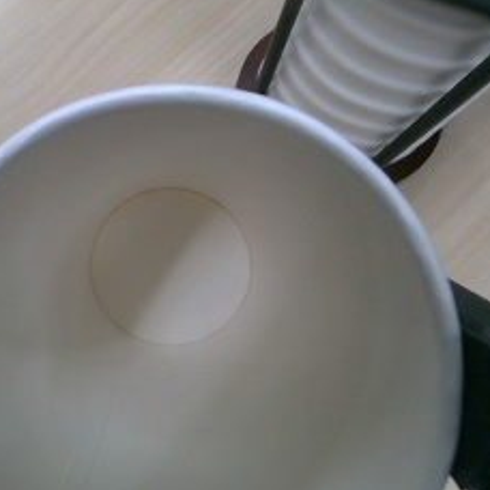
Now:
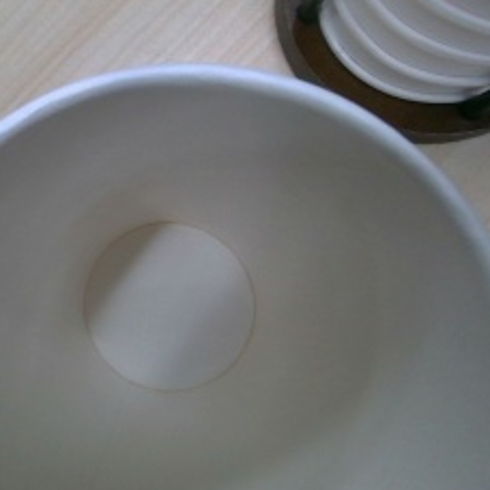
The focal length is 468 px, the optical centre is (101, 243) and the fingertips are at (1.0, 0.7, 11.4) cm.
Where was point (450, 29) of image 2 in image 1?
[362, 89]
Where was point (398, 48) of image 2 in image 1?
[334, 102]
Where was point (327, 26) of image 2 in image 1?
[283, 90]
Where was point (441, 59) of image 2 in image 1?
[363, 109]
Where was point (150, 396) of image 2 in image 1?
[154, 350]
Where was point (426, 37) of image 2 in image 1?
[350, 93]
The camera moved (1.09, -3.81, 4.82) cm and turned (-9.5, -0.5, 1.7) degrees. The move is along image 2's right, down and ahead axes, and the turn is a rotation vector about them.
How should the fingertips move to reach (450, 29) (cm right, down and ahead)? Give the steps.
In image 1: (362, 89)
Lens distortion: small
With the camera's turn undone = (362, 89) rotated by (9.5, 0.5, -1.7) degrees = (381, -13)
Shift in x = 381 − 450 = -69 px
Pixels from centre = 381 − 101 = 280 px
Depth = (focal length × move right − pixels from centre × move ahead) ÷ shift = (468 × 1.09 − 280 × 4.82) ÷ (-69) = (510.12 − 1349.6) ÷ (-69) = -839.48 ÷ (-69) = 12.2 cm
Right of the camera ≈ 9.2 cm
Down from the camera ≈ -5.7 cm
From the fingertips = (right, down, depth) − fingertips = (9.2, -5.7, 12.2) − (1.0, 0.7, 11.4) = (8.2, -6.4, 0.8) cm
Between the fingers? no
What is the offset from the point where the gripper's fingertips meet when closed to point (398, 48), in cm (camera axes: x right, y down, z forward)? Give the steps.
In image 1: (334, 102)
Lens distortion: small
With the camera's turn undone = (334, 102) rotated by (9.5, 0.5, -1.7) degrees = (350, 3)
Shift in x = 350 − 398 = -48 px
Pixels from centre = 350 − 101 = 249 px
Depth = (focal length × move right − pixels from centre × move ahead) ÷ shift = (468 × 1.09 − 249 × 4.82) ÷ (-48) = (510.12 − 1200.18) ÷ (-48) = -690.06 ÷ (-48) = 14.4 cm
Right of the camera ≈ 9.3 cm
Down from the camera ≈ -6.1 cm
From the fingertips = (right, down, depth) − fingertips = (9.3, -6.1, 14.4) − (1.0, 0.7, 11.4) = (8.3, -6.8, 3.0) cm
Between the fingers? no
